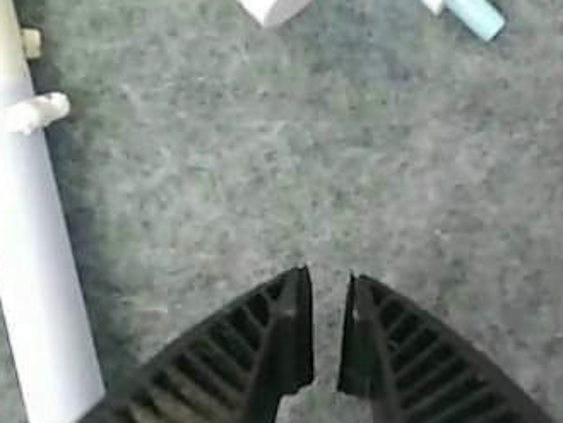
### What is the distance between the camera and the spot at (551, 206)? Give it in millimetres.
That's 139 mm.

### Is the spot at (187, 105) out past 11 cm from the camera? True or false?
True.

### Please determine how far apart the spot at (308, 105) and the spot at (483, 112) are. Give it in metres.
Estimated: 0.03 m.

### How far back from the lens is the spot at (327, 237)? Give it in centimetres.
It's roughly 14 cm from the lens.

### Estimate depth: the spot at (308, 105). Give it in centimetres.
Roughly 14 cm.

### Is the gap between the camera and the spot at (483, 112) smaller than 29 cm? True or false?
True.

